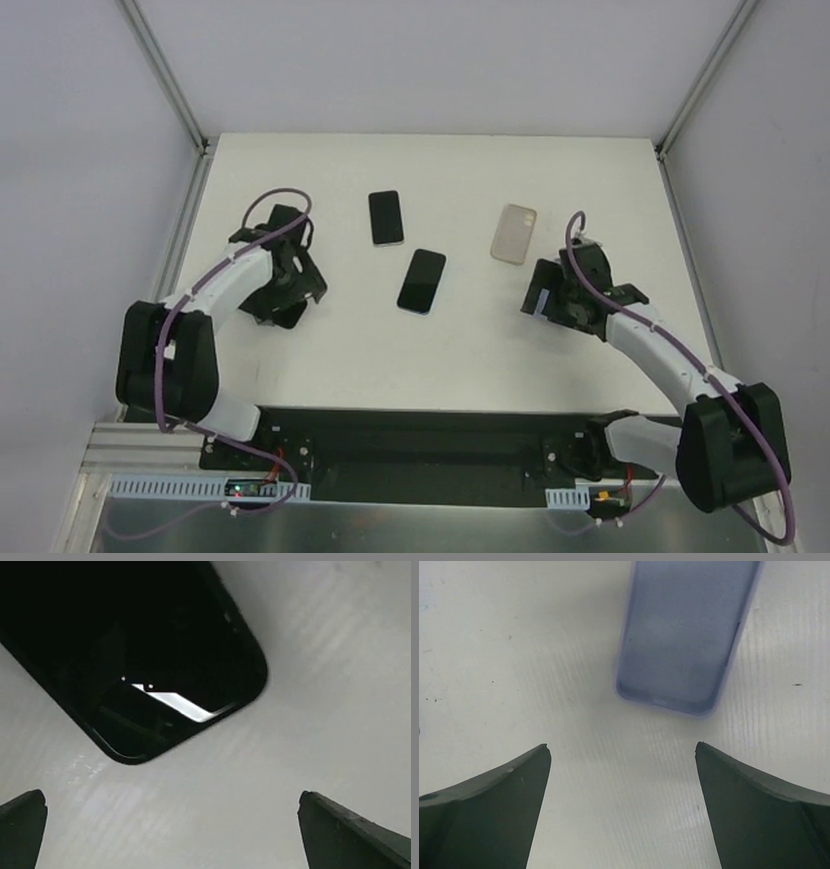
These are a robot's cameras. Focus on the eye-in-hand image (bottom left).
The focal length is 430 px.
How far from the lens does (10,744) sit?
0.601 ft

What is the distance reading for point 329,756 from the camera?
18.8 cm

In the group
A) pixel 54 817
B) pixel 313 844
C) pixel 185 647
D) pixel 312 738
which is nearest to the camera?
pixel 313 844

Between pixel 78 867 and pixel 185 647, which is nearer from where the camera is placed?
pixel 185 647

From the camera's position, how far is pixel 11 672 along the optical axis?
0.17 metres

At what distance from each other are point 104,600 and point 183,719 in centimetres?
5.4

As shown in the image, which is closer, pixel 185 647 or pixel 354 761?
pixel 185 647

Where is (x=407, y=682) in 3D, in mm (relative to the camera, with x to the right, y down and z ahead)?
(78, -12, 171)

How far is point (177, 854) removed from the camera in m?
0.22

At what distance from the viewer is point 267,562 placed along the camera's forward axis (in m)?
0.15

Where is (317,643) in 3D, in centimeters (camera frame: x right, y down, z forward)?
(4.1, -2.6, 16.2)

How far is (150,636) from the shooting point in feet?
0.51

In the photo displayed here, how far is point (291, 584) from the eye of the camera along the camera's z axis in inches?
5.98

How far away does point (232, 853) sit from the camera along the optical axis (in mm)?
218

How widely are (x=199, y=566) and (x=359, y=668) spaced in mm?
72

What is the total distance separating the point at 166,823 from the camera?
0.21m

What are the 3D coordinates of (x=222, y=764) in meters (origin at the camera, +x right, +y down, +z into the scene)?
(0.007, 0.022, 0.189)

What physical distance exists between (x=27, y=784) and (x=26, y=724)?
3.4 cm

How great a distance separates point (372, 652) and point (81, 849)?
0.17 m

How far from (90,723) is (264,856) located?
0.377 ft

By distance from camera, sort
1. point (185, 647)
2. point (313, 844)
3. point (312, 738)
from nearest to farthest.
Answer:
1. point (313, 844)
2. point (185, 647)
3. point (312, 738)

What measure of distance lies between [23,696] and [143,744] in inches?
2.10

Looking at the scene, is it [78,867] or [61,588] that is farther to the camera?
[78,867]
